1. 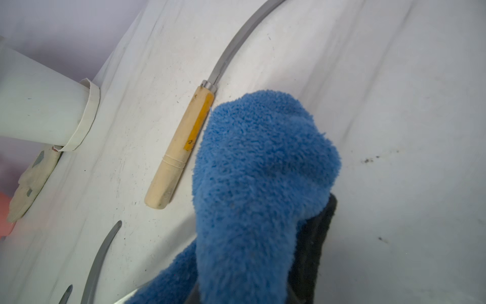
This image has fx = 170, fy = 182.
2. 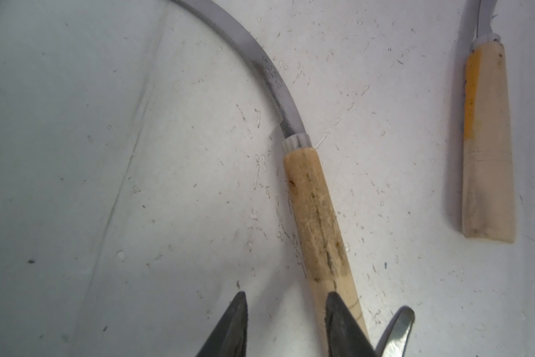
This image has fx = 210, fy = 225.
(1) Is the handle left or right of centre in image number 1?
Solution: left
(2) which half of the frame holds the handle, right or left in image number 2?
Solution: right
